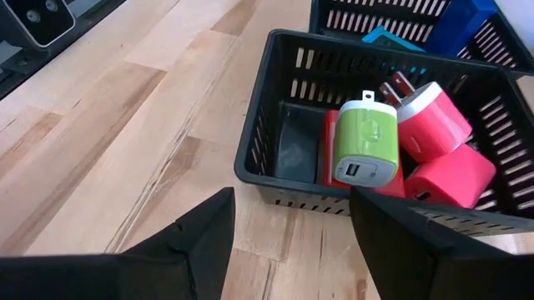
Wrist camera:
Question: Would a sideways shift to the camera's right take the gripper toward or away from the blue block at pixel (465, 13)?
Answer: toward

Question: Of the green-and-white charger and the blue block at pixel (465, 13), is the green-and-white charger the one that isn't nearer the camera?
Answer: no

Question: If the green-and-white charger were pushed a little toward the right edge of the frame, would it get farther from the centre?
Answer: yes

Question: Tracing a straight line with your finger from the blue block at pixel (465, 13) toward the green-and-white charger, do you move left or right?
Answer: left

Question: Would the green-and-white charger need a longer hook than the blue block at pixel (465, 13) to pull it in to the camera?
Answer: no

